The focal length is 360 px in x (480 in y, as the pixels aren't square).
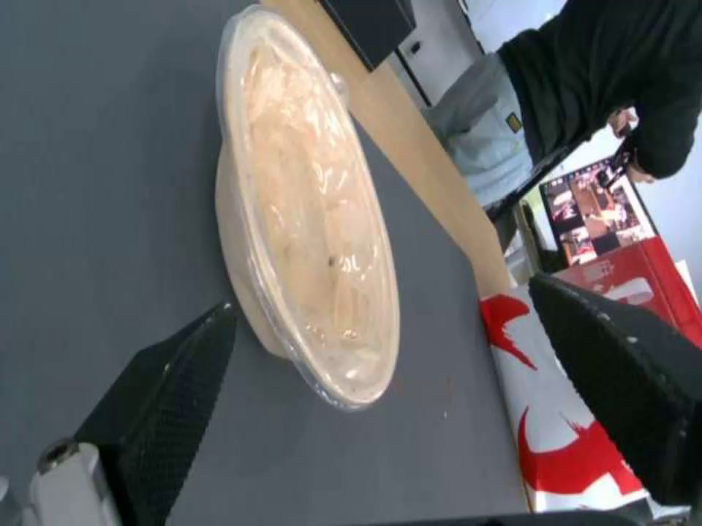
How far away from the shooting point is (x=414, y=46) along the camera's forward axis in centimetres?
278.6

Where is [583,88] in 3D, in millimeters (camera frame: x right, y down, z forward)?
(721, -410, 1084)

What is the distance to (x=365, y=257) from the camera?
278 mm

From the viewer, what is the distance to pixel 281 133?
266 millimetres

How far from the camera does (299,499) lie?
22.2 centimetres

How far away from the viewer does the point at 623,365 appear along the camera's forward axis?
0.08 meters

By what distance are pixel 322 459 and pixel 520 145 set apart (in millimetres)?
1194

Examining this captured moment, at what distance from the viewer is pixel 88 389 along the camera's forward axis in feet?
0.51

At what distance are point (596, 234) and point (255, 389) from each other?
1782 mm

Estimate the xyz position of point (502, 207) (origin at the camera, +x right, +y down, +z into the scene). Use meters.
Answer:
(0.674, -0.190, 1.560)

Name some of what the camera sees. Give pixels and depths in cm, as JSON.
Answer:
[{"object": "takeout bag", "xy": [556, 439], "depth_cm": 52.0}, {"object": "beige lidded round bowl", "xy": [308, 242], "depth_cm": 26.9}]

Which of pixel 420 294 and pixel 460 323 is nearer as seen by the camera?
pixel 420 294

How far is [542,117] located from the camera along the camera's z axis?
3.750 feet

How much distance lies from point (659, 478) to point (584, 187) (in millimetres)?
1912

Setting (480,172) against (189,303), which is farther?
(480,172)

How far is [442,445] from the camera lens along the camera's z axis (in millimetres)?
389

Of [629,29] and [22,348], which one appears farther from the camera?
[629,29]

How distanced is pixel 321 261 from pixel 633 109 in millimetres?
1350
